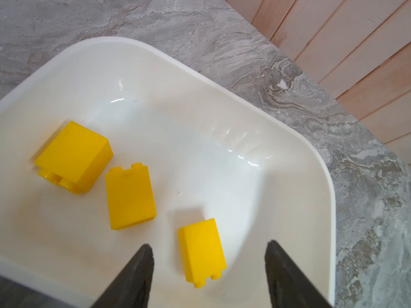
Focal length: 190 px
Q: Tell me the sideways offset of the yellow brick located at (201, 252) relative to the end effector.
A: Left 0.2 inches
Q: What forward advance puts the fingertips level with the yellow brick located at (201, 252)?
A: 1.7 inches
